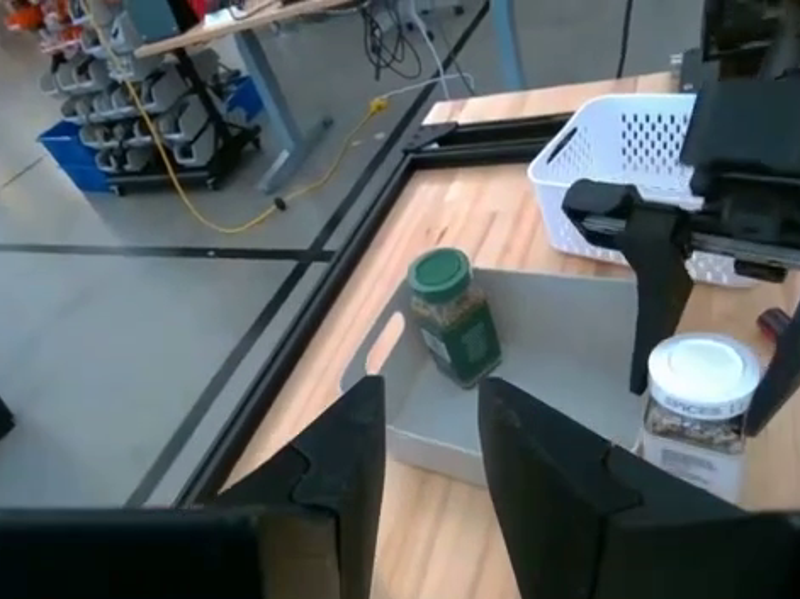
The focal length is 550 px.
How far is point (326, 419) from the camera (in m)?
0.09
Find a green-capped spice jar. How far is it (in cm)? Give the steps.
Position in the image: (450, 307)
Endpoints: (422, 332), (486, 302)
Span in the image = sqrt((486 - 422)^2 + (332 - 302)^2) = 71 px
True span: about 5.3 cm
Distance = focal length * true span / span in the image = 550 * 5.3 / 71 = 41.1 cm
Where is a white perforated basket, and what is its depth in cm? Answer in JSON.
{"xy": [615, 145], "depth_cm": 54.7}
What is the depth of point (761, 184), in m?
0.23
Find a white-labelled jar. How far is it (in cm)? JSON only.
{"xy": [704, 365], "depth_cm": 24.2}
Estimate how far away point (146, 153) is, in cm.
305.1
